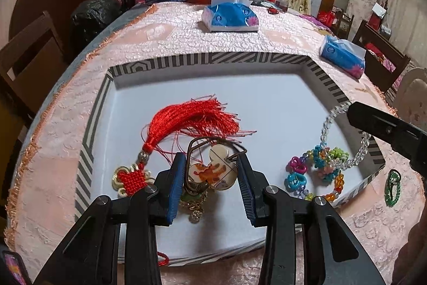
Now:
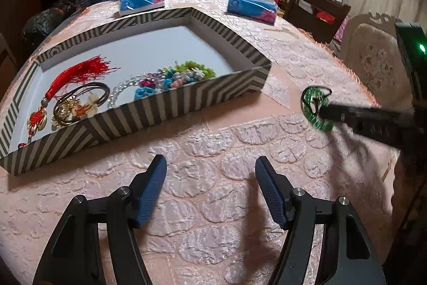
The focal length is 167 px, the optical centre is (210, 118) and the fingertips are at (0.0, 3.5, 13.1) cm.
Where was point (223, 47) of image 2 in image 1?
[342, 121]
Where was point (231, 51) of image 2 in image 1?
[350, 130]
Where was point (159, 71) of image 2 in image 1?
[306, 153]
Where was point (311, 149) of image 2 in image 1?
[382, 227]
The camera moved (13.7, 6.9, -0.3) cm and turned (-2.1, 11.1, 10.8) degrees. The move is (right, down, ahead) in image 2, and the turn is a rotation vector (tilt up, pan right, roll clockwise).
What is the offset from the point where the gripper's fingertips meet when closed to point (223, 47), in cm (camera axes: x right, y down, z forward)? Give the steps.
In image 1: (342, 121)
Lens distortion: too large to triangulate
Depth by eye ≈ 22.3 cm
Right of the camera ≈ 2.0 cm
Down from the camera ≈ -10.2 cm
Offset = (right, down, depth) − fingertips = (2.0, -10.2, 22.3) − (0.0, 3.5, 13.1) = (2.0, -13.7, 9.2) cm
Between the fingers? no
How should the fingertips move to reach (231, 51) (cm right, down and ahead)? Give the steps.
In image 1: (350, 130)
Lens distortion: too large to triangulate
Depth by eye ≈ 21.0 cm
Right of the camera ≈ 2.9 cm
Down from the camera ≈ -9.1 cm
Offset = (right, down, depth) − fingertips = (2.9, -9.1, 21.0) − (0.0, 3.5, 13.1) = (2.9, -12.6, 7.9) cm
Between the fingers? no
